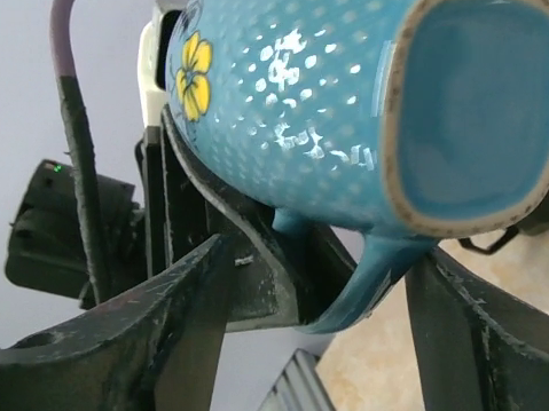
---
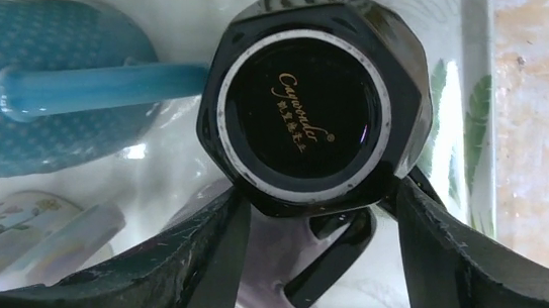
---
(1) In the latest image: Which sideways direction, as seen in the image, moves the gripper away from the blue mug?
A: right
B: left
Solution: A
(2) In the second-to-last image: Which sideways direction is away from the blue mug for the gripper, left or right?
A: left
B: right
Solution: A
